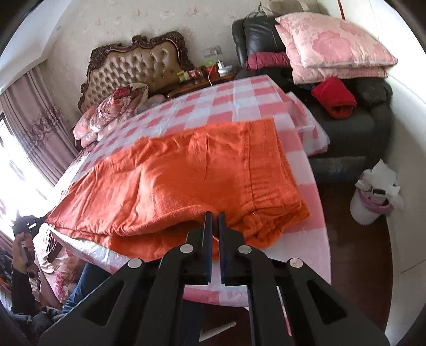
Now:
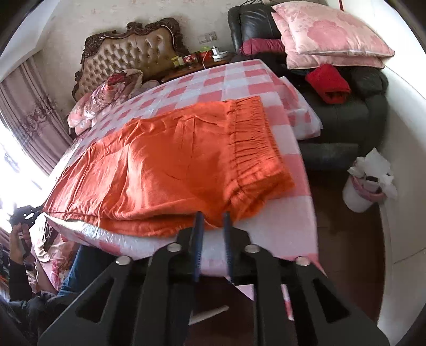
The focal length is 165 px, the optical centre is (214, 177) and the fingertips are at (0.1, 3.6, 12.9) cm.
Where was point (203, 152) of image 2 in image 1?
[217, 175]
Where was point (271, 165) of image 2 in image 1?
[287, 194]
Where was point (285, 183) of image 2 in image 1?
[302, 213]
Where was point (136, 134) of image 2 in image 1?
[148, 154]
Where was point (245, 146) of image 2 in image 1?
[260, 172]
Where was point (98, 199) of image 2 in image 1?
[109, 218]
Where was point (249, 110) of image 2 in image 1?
[262, 133]
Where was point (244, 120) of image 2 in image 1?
[258, 143]
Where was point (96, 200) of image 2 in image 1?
[106, 219]
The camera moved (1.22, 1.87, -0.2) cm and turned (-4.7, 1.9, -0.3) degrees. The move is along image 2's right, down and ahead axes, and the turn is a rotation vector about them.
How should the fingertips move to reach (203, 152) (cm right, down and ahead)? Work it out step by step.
Same point in image 1: (217, 175)
Lens distortion: small
Without the rotation = (217, 175) rotated by (4.7, -1.9, 0.3) degrees = (212, 161)
Disparity in x = 212 - 203 = 9 px, too small to triangulate
Estimated depth: about 18.6 cm
Right of the camera = (x - centre x) * depth / focal length = (203 - 214) * 18.6 / 165 = -1.2 cm
Down from the camera = (y - centre y) * depth / focal length = (152 - 177) * 18.6 / 165 = -2.8 cm
Offset = (right, down, depth) - fingertips = (-1.2, -2.8, 18.6) - (0.1, 3.6, 12.9) = (-1.3, -6.4, 5.7) cm
Between the fingers? no
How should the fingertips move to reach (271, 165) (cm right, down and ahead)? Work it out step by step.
Same point in image 1: (287, 194)
Lens distortion: too large to triangulate
Estimated depth: about 13.7 cm
Right of the camera: about 5.0 cm
Down from the camera: about -1.0 cm
Offset = (right, down, depth) - fingertips = (5.0, -1.0, 13.7) - (0.1, 3.6, 12.9) = (4.9, -4.6, 0.8) cm
Between the fingers? no
